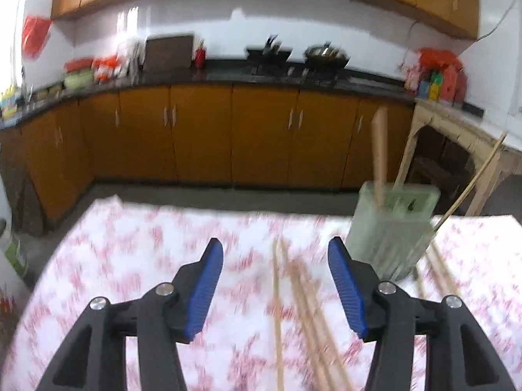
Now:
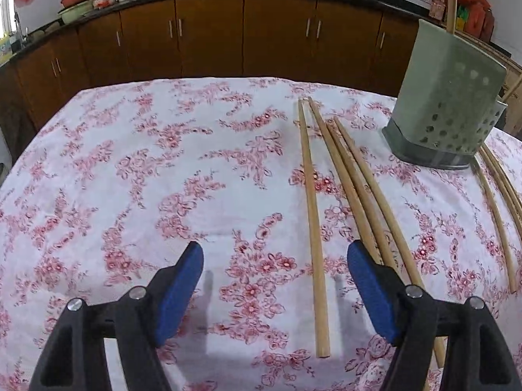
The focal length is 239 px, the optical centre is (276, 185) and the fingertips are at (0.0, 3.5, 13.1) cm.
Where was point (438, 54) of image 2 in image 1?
[370, 220]
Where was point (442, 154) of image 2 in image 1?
[380, 276]
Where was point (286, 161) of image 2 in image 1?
[262, 297]
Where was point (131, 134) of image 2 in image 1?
[152, 268]
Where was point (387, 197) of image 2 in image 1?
[328, 321]
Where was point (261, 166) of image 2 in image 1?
[246, 302]
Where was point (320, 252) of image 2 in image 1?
[281, 357]
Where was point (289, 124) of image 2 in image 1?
[265, 265]
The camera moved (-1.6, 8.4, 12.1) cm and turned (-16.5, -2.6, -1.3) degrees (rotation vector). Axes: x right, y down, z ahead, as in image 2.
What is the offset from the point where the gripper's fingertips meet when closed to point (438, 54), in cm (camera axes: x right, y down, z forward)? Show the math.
Match in image 1: (370, 220)
Lens distortion: too large to triangulate
Depth ≈ 14.8 cm
Right of the camera ≈ 14.1 cm
Down from the camera ≈ -11.3 cm
From the fingertips = (right, down, depth) − fingertips = (14.1, -11.3, 14.8) − (0.0, 3.5, 13.1) = (14.1, -14.8, 1.7) cm
Is that point where the fingertips would close? no
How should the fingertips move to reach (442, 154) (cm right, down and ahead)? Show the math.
Match in image 1: (380, 276)
Lens distortion: too large to triangulate
Depth ≈ 21.7 cm
Right of the camera ≈ 18.4 cm
Down from the camera ≈ -3.5 cm
From the fingertips = (right, down, depth) − fingertips = (18.4, -3.5, 21.7) − (0.0, 3.5, 13.1) = (18.4, -7.0, 8.6) cm
Is that point where the fingertips would close? no
